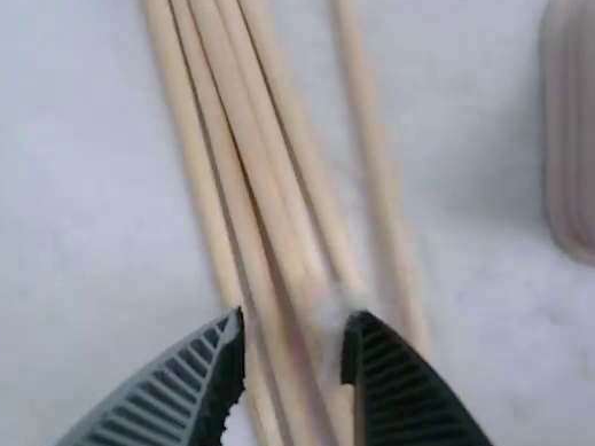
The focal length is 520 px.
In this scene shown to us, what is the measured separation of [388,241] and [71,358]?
0.281 ft

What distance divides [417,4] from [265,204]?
0.189 feet

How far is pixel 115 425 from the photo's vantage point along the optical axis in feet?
0.291

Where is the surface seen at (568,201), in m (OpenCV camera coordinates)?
(0.063, -0.005, 0.124)

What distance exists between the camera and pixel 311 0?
0.397ft

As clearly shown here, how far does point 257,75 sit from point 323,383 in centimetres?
7.8

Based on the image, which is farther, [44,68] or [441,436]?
[44,68]

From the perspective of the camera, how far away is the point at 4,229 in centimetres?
12.6

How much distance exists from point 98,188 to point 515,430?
122mm

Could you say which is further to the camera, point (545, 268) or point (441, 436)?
point (545, 268)

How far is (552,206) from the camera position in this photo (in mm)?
127

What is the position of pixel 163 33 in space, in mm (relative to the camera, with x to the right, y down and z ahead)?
(-31, -43, 119)

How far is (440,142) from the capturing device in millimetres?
125

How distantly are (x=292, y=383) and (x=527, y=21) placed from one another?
0.102 meters

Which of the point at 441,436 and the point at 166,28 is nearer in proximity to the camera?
the point at 441,436

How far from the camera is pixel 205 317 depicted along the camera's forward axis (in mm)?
130

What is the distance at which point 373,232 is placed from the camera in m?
0.129

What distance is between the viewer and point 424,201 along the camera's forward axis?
0.127 meters

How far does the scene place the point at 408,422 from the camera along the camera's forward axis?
9.1 cm

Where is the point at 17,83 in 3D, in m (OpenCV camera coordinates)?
(-0.066, -0.033, 0.121)

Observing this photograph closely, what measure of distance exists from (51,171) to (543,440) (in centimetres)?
14.2
